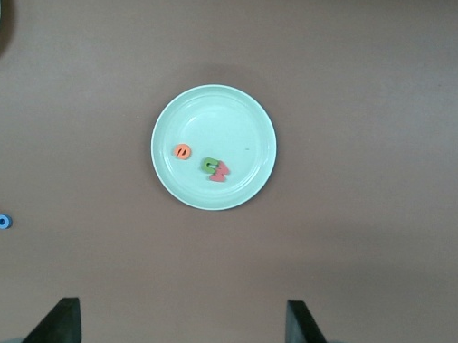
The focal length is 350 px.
depth at the green plate seen at (226,116) ... 56.6cm
the green plate seen at (226,116) - width ... 19.9cm
